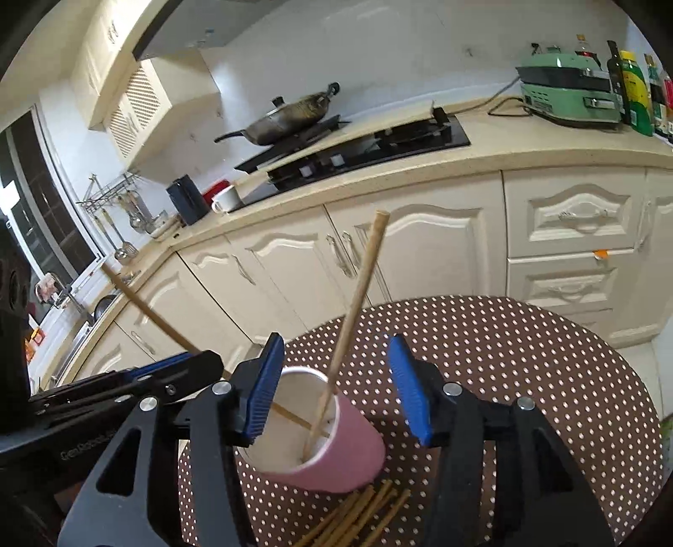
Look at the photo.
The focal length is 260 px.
Estimate the camera's range to point (280, 255). Report lengths in metres.
Answer: Around 0.770 m.
What is the Euclidean distance between point (282, 332) and point (334, 480) in metres?
Answer: Around 1.035 m.
Which lies at the greater depth: point (459, 465) or point (190, 333)?
Answer: Point (190, 333).
From the camera, how far is point (462, 381) in metres?
Answer: Around 0.211 m.
Distance of point (334, 480) from the lens in metres?
Answer: Around 0.136 m.
Is point (282, 332) nearer the camera than point (359, 387), or is it the reverse?
Answer: Point (359, 387).
Find the real distance, not the image one, between point (459, 465) and point (190, 333). Report lengths in metres.
Answer: Around 1.223 m.
